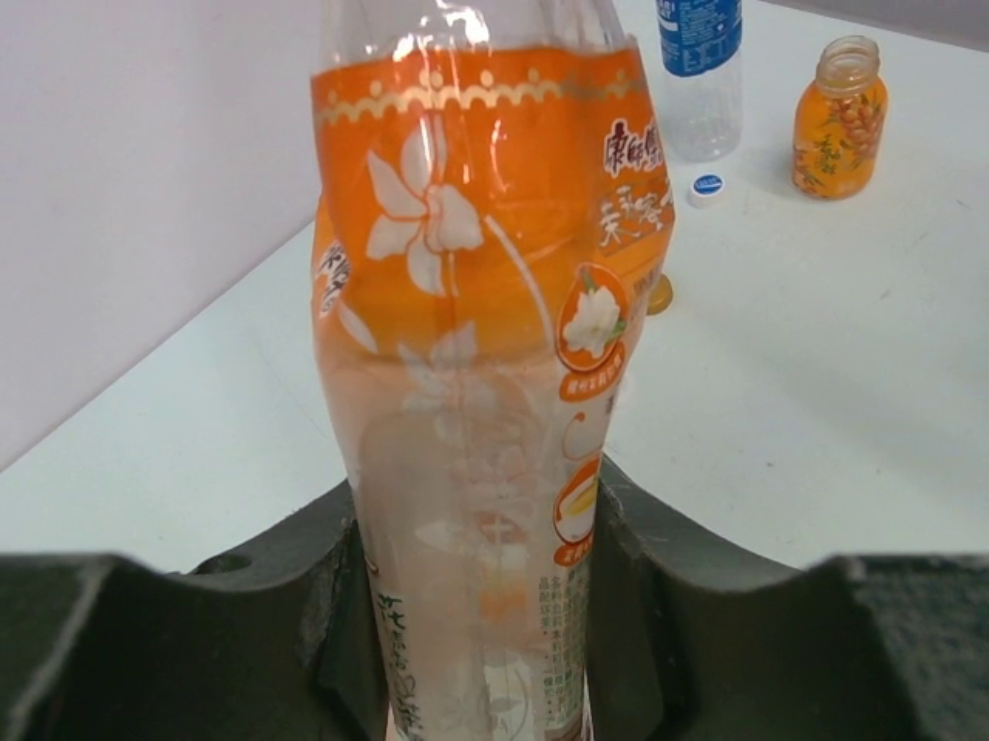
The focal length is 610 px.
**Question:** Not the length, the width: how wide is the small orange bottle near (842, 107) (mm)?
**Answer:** About 62mm, judging by the image.

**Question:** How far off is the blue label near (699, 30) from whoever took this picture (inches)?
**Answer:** Around 18.4in.

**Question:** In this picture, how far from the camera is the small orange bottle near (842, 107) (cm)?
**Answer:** The camera is 44.0cm from the small orange bottle near (842, 107).

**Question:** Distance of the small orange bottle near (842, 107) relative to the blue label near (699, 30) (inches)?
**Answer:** Approximately 4.9in.

